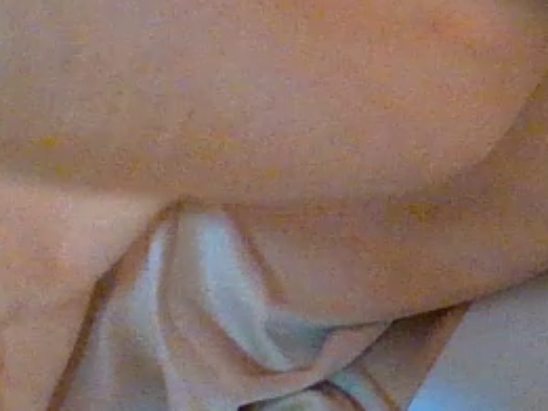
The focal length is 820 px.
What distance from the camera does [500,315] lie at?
184 millimetres

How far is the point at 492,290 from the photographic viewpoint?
185 millimetres

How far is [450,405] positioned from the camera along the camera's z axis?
0.17 m

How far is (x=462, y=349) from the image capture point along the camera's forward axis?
17.9 cm

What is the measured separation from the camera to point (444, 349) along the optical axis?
17.9 centimetres

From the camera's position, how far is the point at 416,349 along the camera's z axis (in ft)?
0.59
